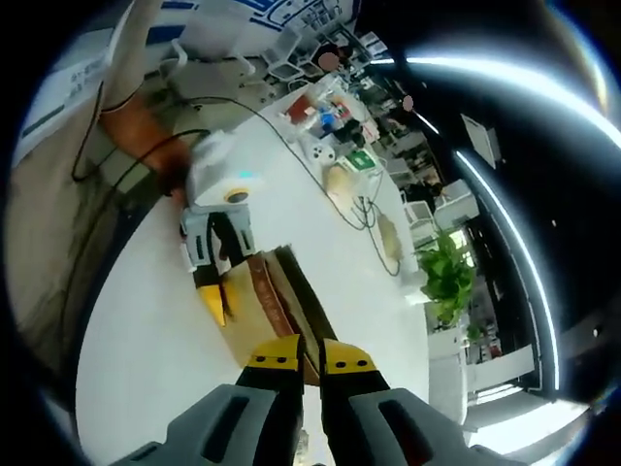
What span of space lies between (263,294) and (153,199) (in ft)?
0.751

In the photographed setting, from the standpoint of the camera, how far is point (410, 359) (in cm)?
65.0

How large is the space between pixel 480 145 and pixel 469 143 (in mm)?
771

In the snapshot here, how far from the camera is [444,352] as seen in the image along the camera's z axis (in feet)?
7.038

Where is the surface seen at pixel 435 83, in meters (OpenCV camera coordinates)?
(2.551, -3.439, 3.025)

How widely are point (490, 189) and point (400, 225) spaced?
12.771 ft

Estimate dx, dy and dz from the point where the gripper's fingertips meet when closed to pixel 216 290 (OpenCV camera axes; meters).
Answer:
(-0.119, -0.001, 0.066)

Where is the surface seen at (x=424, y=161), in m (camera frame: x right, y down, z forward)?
(2.952, -2.173, 4.983)

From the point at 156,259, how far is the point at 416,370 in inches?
36.27

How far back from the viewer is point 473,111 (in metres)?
2.442

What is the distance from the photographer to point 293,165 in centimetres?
52.8

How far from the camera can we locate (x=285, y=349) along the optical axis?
0.286 feet

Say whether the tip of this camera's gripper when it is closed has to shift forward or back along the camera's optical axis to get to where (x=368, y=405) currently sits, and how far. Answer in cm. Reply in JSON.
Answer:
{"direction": "back", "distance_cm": 8.0}

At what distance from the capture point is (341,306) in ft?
1.479

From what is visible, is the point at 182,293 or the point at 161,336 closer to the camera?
the point at 161,336

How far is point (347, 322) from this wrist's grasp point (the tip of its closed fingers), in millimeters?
351

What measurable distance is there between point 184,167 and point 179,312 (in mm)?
181

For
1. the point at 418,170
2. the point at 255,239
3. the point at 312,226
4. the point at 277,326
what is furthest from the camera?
the point at 418,170

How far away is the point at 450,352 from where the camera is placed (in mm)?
2086

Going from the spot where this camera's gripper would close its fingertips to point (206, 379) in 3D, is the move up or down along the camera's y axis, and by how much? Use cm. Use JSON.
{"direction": "down", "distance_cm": 11.9}

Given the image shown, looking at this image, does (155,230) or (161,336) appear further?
(155,230)

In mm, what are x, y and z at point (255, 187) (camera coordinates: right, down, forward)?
(-66, -53, 201)

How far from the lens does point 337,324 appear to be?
0.416 meters

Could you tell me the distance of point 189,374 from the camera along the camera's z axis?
0.171 meters

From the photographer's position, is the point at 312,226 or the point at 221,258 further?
the point at 312,226

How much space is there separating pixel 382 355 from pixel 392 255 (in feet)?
1.424

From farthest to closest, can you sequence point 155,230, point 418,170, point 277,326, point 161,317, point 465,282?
1. point 418,170
2. point 465,282
3. point 155,230
4. point 161,317
5. point 277,326
